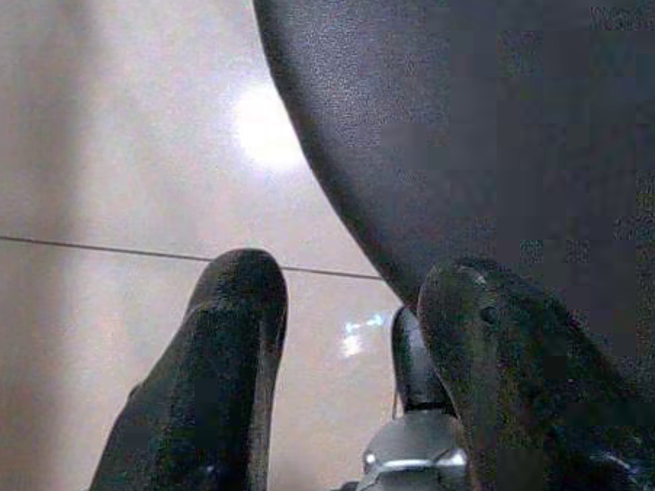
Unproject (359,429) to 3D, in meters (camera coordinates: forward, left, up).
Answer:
(0.655, -0.035, -0.203)

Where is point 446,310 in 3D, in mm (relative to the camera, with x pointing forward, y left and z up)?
(94, -19, -10)

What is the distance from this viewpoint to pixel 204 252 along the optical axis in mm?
696

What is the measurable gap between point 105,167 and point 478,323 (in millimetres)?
706

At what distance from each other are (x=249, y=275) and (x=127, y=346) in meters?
0.661

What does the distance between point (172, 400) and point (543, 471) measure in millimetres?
42

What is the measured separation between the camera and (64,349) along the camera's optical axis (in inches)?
27.96

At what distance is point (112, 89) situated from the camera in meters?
0.708

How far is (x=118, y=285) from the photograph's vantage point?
700 millimetres

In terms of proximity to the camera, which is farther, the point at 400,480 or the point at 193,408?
the point at 400,480

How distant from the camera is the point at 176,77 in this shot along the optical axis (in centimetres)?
69.4

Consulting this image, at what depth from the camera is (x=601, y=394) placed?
0.213ft

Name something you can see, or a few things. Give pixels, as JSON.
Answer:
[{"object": "black stool", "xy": [513, 80]}]

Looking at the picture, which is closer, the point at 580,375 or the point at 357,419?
the point at 580,375

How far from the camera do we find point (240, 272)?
0.088 meters

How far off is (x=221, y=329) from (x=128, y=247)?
684 mm

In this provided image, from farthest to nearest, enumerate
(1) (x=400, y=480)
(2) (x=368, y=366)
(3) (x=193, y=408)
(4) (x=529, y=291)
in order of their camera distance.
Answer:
(2) (x=368, y=366) → (1) (x=400, y=480) → (4) (x=529, y=291) → (3) (x=193, y=408)

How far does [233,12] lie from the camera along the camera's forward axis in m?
0.679
